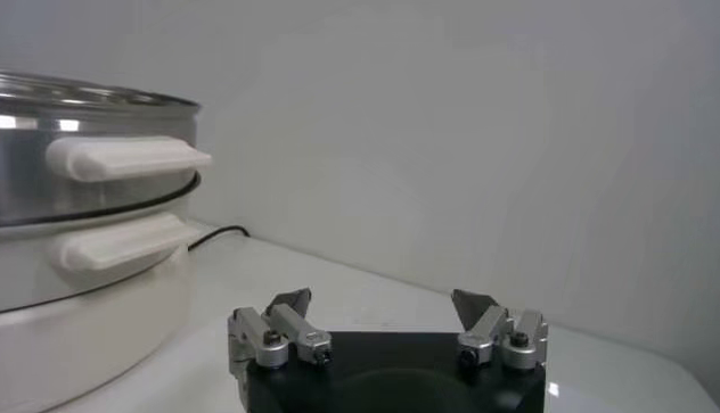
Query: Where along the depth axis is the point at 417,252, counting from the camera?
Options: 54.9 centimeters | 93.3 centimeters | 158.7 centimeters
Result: 54.9 centimeters
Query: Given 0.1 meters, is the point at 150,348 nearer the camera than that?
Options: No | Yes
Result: No
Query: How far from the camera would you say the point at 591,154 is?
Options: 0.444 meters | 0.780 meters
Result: 0.444 meters
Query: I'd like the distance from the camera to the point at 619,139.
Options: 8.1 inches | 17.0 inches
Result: 17.0 inches
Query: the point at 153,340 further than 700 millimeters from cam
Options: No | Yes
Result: No
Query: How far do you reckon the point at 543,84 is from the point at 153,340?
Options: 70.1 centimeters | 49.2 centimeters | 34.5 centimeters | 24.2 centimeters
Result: 49.2 centimeters
